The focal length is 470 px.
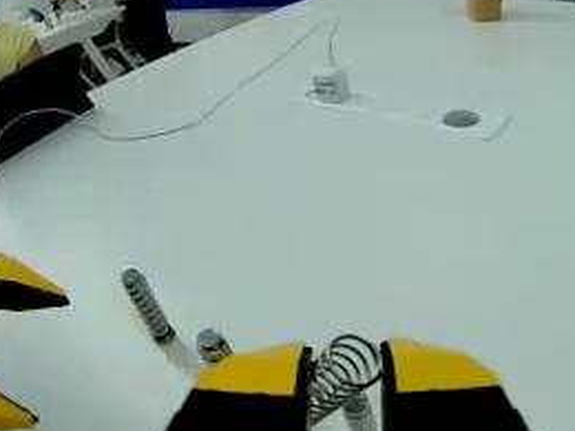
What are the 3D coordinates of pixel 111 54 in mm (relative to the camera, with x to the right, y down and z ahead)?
(-967, -817, 2267)

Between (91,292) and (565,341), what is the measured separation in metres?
0.335

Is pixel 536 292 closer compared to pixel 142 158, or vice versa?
pixel 536 292

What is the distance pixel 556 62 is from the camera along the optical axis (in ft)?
1.718

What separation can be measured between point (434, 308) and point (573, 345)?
0.089 metres

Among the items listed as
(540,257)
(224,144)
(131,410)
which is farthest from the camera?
(224,144)

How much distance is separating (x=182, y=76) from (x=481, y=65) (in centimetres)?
50.1

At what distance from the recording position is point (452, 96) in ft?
1.654

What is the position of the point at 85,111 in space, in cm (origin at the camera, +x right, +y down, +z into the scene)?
(-35.3, -16.3, 73.6)

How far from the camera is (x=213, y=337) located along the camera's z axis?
8.66 inches

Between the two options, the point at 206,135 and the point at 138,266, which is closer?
the point at 138,266

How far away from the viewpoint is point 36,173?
56.8 centimetres

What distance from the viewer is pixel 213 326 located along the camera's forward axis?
0.997ft

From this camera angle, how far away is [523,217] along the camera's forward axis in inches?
12.41

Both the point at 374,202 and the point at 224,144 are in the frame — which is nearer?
the point at 374,202

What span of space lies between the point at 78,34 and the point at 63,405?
2187 millimetres

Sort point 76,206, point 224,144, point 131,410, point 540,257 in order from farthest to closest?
point 224,144
point 76,206
point 540,257
point 131,410

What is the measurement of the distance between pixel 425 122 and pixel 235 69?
0.397 metres

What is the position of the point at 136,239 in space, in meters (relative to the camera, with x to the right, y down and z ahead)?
(-0.135, 0.025, 0.402)

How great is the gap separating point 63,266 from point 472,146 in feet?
1.288

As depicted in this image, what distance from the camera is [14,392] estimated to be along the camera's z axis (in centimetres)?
27.4

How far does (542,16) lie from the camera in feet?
2.283

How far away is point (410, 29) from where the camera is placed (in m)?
0.753
